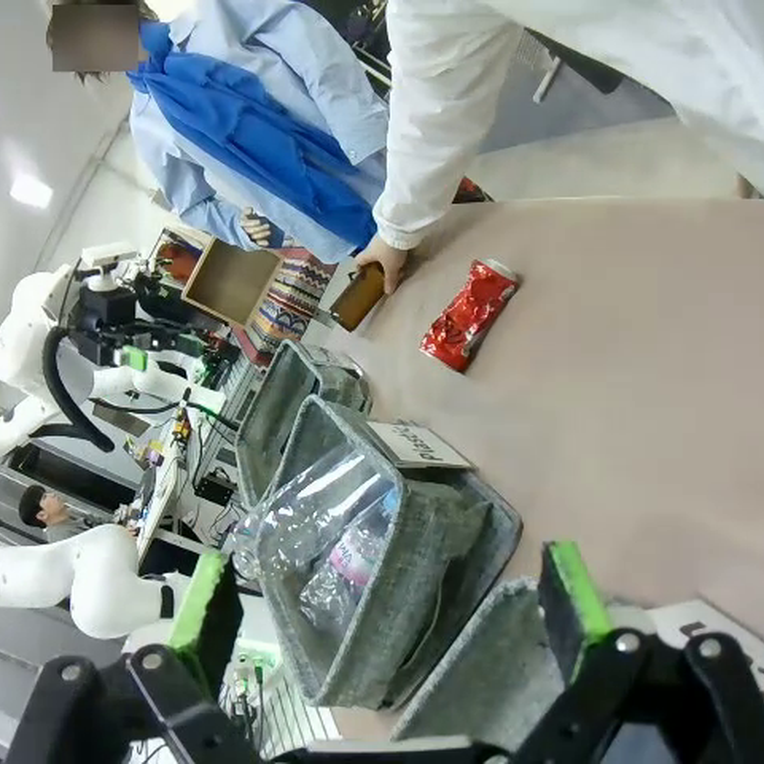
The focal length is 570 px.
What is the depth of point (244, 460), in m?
0.936
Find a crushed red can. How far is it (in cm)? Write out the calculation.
Position in the image: (452, 338)
Opposite edges: (440, 360), (501, 263)
Size in pixels = √((501 − 440)² + (360 − 263)²) = 115 px
Actual size ≈ 12.4 cm
Depth = focal length × actual size / size in pixels = 570 × 12.4 / 115 = 61.5 cm
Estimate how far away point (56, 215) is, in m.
4.766
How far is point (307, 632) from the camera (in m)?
0.548
